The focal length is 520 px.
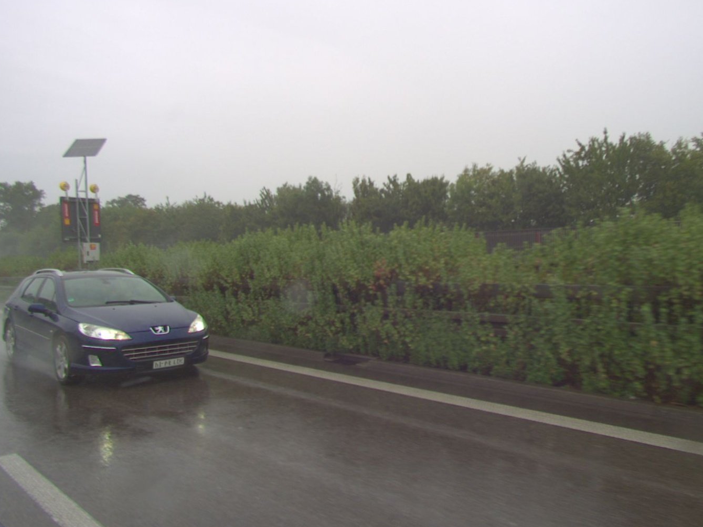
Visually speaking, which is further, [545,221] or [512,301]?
[545,221]

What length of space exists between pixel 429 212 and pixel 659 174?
49.6 feet

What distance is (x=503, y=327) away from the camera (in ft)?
22.7

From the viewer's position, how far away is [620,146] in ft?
96.7

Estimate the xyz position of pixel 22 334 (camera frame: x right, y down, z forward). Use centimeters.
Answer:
(-509, 107, 863)

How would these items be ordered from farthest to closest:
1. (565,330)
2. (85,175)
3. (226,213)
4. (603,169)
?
1. (226,213)
2. (603,169)
3. (85,175)
4. (565,330)

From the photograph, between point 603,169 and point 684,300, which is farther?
point 603,169

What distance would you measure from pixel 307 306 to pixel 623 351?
571 centimetres

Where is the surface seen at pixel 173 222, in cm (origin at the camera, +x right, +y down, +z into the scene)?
(-2195, -500, 6733)

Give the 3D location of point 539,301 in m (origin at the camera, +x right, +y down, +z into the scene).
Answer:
(2.59, 0.51, 7.02)

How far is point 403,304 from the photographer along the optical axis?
8.34 metres

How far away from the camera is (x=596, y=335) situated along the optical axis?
578 centimetres

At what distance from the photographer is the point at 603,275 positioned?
6.20 metres

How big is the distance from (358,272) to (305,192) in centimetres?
3462

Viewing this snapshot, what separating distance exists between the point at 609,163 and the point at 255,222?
112 feet

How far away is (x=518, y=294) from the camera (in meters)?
6.77

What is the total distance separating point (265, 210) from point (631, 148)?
35178mm

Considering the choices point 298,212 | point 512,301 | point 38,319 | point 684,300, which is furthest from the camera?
point 298,212

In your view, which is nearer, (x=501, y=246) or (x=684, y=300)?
(x=684, y=300)

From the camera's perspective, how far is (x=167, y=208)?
2771 inches

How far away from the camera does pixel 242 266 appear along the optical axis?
37.8 ft

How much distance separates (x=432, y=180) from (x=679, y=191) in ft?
52.0

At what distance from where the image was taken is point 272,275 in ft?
34.4
